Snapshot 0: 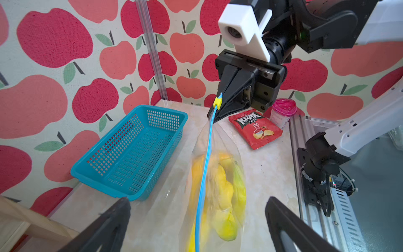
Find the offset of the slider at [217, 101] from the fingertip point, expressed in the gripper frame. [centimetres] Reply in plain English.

Estimate: 2.5 cm to the right, 2.8 cm up and 11.6 cm forward.

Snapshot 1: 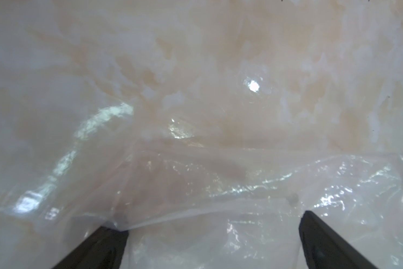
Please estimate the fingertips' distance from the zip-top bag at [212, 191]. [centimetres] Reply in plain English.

Estimated at 1.9 cm.

